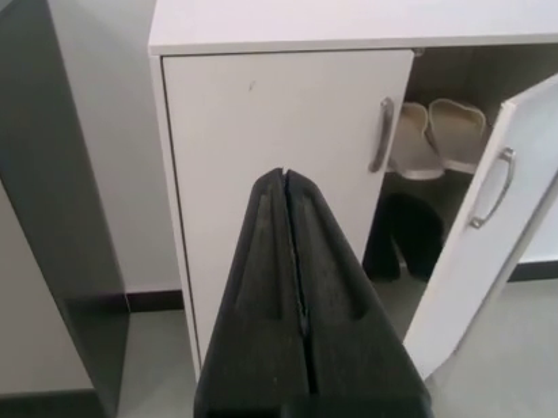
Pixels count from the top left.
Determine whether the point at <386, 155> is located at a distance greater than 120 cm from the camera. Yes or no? No.
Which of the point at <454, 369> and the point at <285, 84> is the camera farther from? point at <454, 369>
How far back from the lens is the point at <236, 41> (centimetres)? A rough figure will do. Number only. 42
